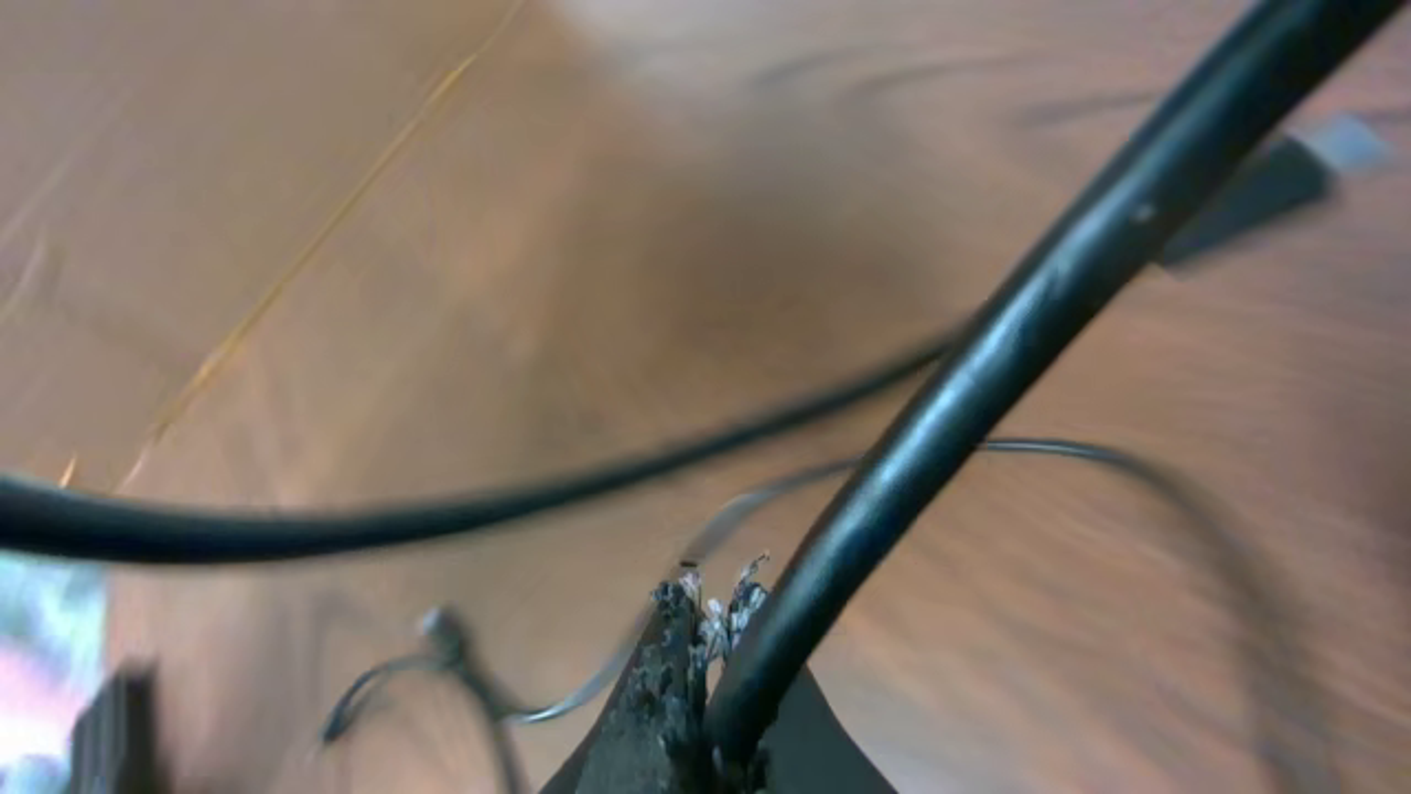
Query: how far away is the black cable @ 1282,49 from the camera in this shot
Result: 4.7 centimeters
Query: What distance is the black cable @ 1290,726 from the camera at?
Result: 19.6 centimeters
